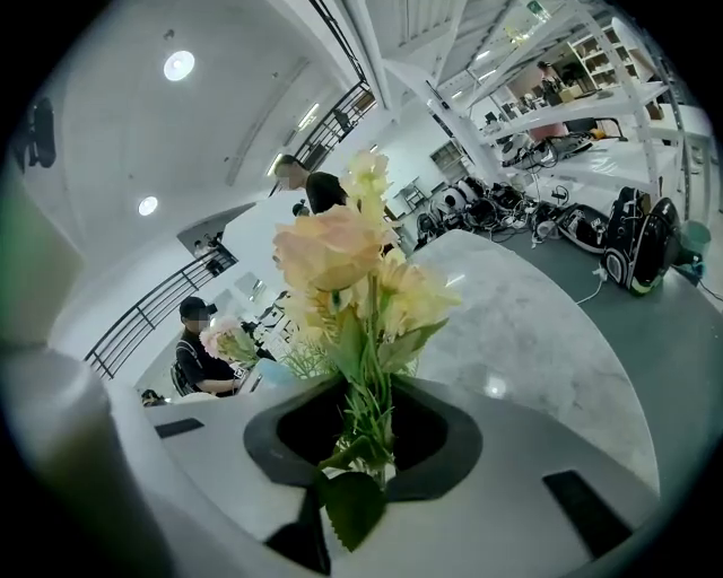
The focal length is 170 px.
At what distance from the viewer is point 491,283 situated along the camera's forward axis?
209 millimetres

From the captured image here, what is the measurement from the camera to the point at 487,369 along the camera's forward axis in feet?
0.458

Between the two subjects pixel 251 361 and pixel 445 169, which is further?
pixel 445 169

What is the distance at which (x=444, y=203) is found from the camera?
7.244ft

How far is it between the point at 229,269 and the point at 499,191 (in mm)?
6189

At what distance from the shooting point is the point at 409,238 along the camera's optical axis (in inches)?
131.00

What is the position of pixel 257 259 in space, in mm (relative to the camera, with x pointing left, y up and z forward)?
(3021, 879, 4198)

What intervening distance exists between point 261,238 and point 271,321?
2086 millimetres

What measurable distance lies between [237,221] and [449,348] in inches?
208.39

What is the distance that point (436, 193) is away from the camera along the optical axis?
15.593 ft

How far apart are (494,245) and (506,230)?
154.1 centimetres

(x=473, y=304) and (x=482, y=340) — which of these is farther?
(x=473, y=304)

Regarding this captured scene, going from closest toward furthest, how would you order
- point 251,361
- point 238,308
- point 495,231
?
point 251,361 → point 495,231 → point 238,308

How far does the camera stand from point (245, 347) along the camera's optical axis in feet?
1.271

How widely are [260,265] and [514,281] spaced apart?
5237 mm

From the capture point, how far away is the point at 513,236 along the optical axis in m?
1.154

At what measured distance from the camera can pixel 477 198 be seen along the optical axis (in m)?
1.926

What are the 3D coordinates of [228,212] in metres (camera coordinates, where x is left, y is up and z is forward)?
(5.235, 2.976, 5.110)

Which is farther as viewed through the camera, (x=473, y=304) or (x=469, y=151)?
(x=469, y=151)

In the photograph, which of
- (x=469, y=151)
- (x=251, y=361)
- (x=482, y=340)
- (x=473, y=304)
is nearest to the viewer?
(x=482, y=340)

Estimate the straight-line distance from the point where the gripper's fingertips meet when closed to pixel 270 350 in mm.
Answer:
778

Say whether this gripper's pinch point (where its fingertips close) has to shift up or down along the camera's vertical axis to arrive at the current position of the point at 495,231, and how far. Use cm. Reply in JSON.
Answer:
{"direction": "up", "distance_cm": 62.7}

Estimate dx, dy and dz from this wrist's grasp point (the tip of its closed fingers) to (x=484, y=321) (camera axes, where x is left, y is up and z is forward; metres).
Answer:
(-0.150, 0.016, 0.075)

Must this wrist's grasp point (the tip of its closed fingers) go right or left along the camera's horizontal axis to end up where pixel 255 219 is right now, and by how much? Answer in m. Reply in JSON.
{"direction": "left", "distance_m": 2.695}

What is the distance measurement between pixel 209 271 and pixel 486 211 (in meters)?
6.410

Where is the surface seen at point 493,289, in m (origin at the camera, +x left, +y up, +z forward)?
(-0.173, 0.002, 0.202)

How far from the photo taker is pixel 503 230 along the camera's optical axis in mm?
1298
